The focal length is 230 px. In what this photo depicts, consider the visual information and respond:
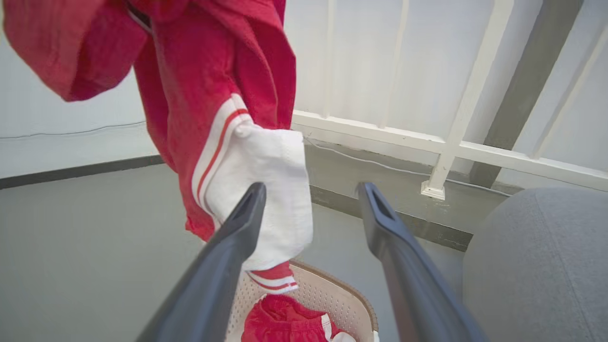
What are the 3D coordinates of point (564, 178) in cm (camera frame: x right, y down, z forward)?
(67.1, 1.8, 56.5)

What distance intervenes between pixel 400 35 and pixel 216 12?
0.61 m

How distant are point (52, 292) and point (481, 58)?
1.20 meters

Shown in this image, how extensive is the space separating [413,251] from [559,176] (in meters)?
0.80

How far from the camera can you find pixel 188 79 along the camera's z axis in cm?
13.7

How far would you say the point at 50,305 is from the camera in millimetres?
523

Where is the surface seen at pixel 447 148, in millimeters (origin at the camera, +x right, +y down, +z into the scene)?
(418, -66, 667)

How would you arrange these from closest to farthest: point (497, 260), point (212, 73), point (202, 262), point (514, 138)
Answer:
point (202, 262) → point (212, 73) → point (497, 260) → point (514, 138)

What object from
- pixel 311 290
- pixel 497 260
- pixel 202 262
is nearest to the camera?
pixel 202 262

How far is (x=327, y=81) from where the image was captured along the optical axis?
2.397ft

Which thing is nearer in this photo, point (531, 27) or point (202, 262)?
point (202, 262)

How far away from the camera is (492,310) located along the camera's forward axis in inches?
12.84

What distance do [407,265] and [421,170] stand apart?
0.91 m

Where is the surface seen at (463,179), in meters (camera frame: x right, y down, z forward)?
(0.601, 0.032, 0.860)

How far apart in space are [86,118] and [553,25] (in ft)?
5.04

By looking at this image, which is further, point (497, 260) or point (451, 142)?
point (451, 142)

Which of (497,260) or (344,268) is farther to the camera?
(344,268)

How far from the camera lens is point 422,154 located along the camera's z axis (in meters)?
0.94

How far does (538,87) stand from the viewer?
0.64 metres

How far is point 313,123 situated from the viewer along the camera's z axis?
0.82 meters

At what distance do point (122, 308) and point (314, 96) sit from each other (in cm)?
96.7

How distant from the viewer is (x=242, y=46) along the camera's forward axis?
0.468 feet

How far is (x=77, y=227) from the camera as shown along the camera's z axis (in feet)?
2.37
